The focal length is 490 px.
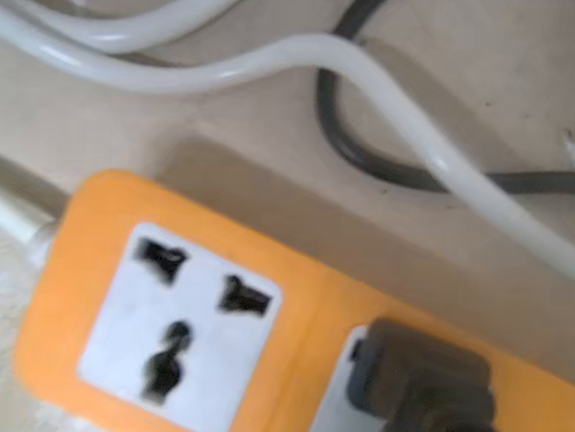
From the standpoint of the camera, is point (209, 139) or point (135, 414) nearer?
point (135, 414)

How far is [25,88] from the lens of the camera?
0.462 ft

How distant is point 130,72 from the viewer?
0.14m

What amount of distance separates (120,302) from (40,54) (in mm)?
66

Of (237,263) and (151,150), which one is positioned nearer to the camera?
(237,263)

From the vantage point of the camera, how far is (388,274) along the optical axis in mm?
130

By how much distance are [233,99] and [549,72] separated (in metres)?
0.08

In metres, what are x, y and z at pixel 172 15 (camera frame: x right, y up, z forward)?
(-0.027, 0.044, 0.131)

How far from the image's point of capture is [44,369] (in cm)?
10.8

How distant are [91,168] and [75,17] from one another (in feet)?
0.11

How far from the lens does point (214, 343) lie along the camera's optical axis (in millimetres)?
104

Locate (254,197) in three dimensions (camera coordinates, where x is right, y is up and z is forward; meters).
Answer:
(-0.008, 0.004, 0.134)

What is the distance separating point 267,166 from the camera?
13.4cm

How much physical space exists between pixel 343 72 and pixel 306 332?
5.4cm

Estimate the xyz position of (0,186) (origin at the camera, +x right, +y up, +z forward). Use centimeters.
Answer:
(-7.6, 0.6, 14.2)

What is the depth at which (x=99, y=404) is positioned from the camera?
0.11 meters

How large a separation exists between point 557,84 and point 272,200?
0.08 meters

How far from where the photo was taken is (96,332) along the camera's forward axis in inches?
4.20

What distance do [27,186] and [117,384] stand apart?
6.2cm

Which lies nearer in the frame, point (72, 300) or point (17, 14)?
point (72, 300)

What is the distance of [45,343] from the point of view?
0.11 meters
